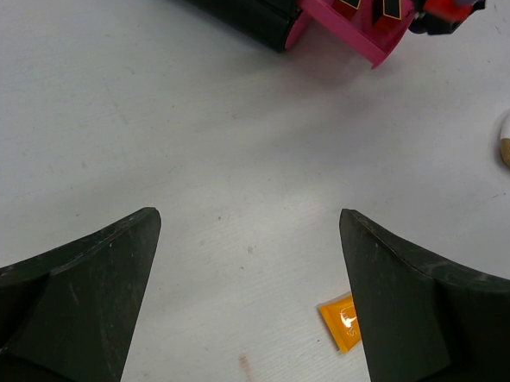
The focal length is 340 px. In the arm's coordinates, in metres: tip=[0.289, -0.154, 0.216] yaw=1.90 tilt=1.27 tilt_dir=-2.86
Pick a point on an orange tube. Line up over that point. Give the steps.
Orange tube: at (340, 323)
Where the gripper would land: (224, 269)
Offset right in the image ≈ 0.111 m
Offset up in the image ≈ -0.049 m
Image right, in the arm's axes = (cos(yaw), sin(yaw)) = (cos(1.90), sin(1.90)) = (-0.323, 0.946)
Image up, in the arm's axes = (-sin(yaw), cos(yaw)) = (-0.946, -0.323)
Move = offset right × image right + offset up × image up = 0.111 × (-0.323, 0.946) + (-0.049) × (-0.946, -0.323) = (0.011, 0.121) m
Goal = tip + move = (0.289, -0.154) + (0.011, 0.121) = (0.300, -0.033) m
Distance to move = √(0.011² + 0.121²) = 0.121 m
Lined up already (within 0.02 m)? 0.121 ≥ 0.02, so no
